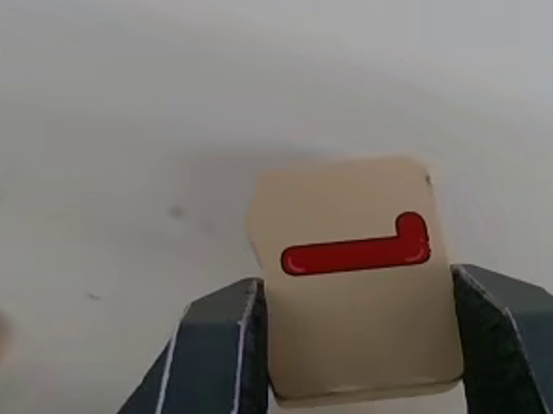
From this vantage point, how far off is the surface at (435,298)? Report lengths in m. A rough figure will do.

0.10 m

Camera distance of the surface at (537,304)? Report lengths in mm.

80 mm

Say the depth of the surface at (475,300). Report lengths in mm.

89 mm

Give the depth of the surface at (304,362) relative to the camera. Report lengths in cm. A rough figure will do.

9 cm

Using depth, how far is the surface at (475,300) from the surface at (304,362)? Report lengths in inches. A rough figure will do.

1 in

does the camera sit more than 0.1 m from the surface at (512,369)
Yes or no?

no

